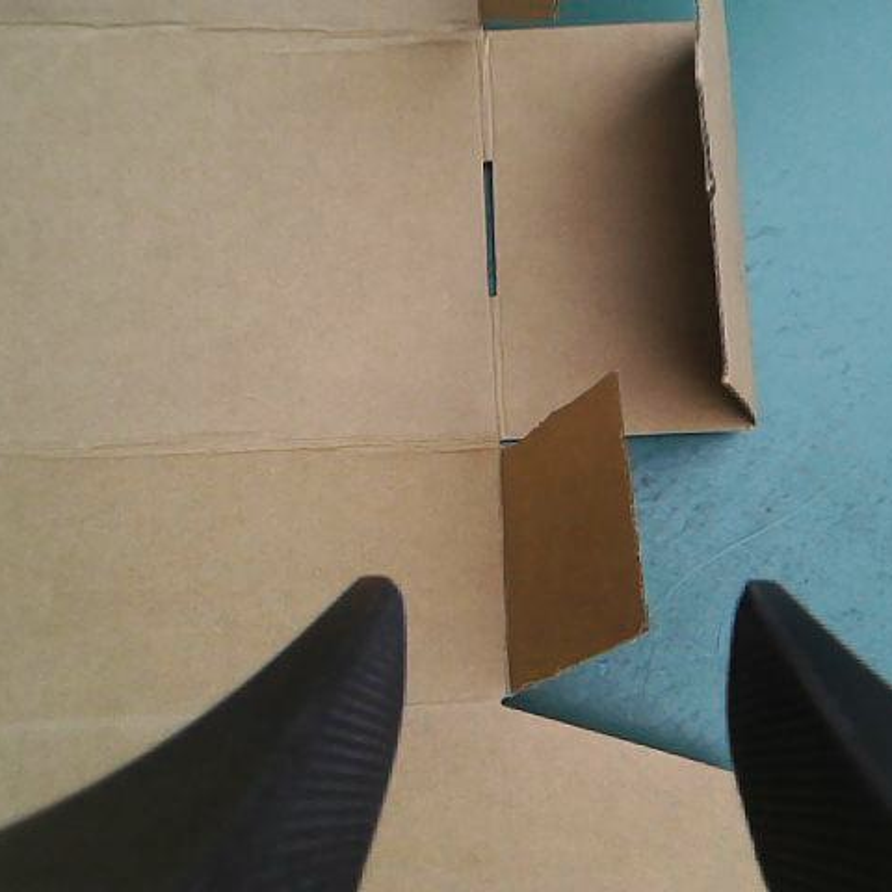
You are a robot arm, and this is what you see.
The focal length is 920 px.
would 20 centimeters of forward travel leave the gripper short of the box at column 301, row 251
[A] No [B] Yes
B
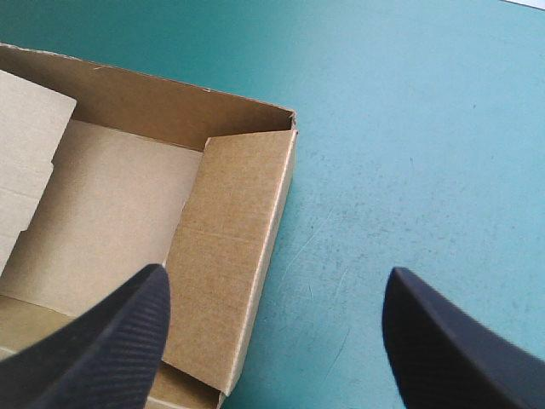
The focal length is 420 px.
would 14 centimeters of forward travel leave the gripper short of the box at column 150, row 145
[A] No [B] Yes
B
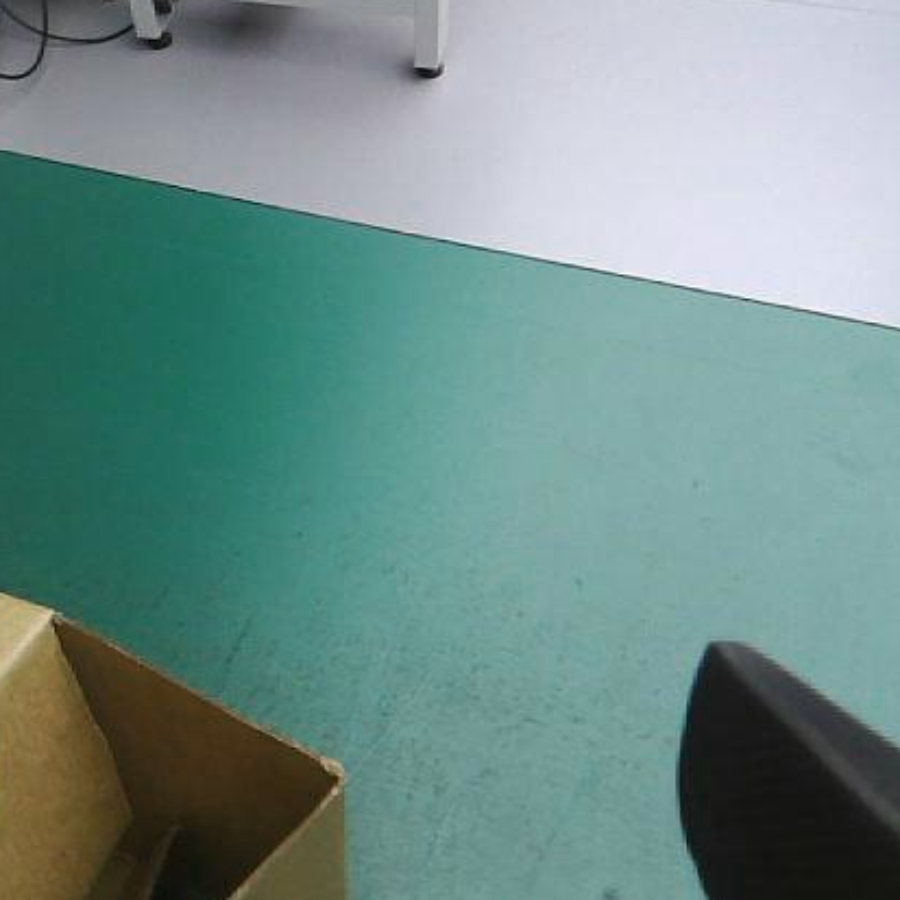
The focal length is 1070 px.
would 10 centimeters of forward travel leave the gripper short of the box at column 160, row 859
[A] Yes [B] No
A
